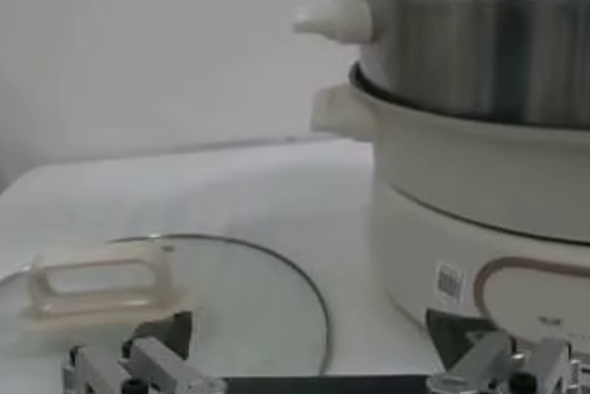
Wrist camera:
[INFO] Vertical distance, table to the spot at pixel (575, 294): 6.8 cm
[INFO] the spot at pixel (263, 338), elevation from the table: 0.0 cm
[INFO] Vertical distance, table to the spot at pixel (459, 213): 9.4 cm
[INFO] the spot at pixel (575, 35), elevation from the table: 18.9 cm
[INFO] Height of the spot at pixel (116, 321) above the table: 2.4 cm
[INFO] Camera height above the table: 23.5 cm
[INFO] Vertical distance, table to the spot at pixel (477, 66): 17.3 cm
